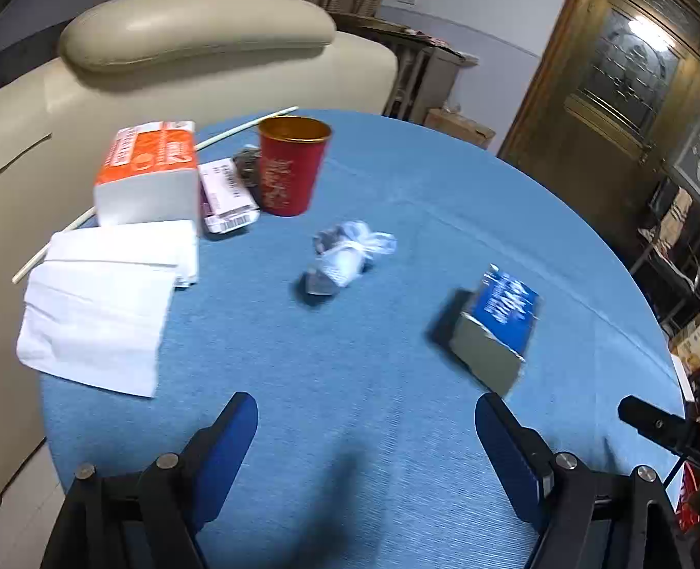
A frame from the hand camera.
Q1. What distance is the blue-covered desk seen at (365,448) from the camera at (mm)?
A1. Approx. 164 millimetres.

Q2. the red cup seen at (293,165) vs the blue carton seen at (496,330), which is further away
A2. The red cup.

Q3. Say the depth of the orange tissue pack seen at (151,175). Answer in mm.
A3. Approx. 191 millimetres.

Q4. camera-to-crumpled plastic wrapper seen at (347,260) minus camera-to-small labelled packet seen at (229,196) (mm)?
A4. Approx. -59 millimetres.

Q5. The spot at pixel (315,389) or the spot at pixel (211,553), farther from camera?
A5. The spot at pixel (315,389).

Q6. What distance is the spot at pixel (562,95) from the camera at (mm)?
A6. Approx. 1685 millimetres.

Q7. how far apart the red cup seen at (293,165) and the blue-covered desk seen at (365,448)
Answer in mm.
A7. Approx. 224 millimetres.

